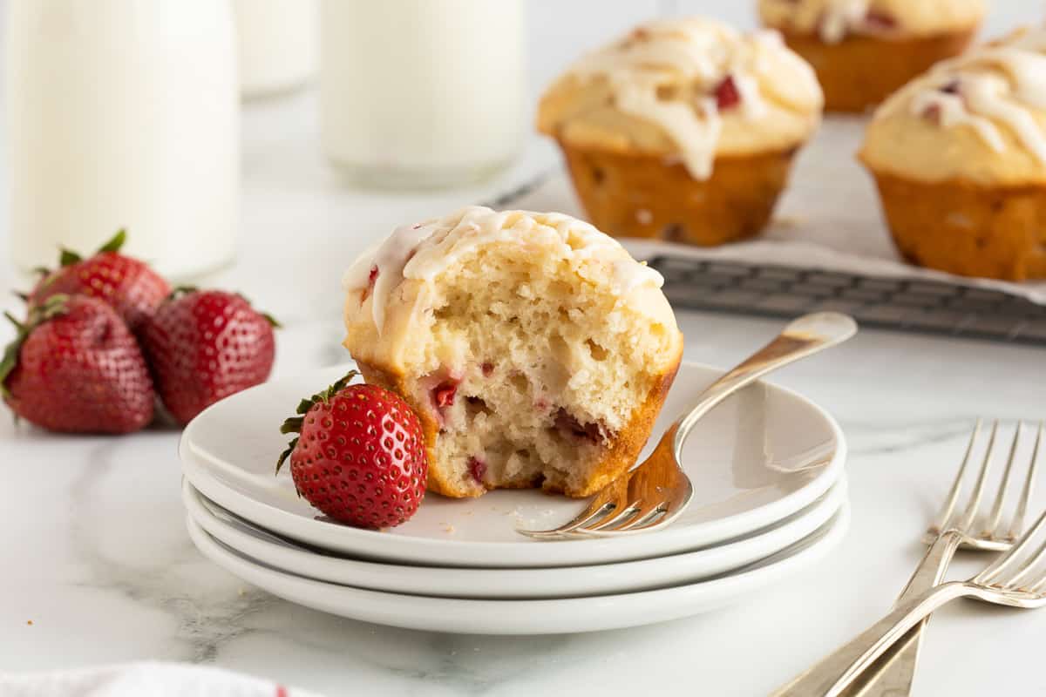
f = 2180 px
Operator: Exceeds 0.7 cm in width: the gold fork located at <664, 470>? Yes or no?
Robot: Yes
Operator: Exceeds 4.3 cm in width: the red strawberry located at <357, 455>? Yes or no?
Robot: No
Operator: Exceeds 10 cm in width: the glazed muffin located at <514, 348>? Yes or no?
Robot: No
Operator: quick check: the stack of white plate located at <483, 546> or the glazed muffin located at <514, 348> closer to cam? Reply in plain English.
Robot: Should be the stack of white plate.
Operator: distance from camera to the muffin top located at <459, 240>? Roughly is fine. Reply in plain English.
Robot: Depth: 53 cm.
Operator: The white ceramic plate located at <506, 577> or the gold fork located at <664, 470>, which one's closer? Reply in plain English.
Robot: The white ceramic plate is nearer.
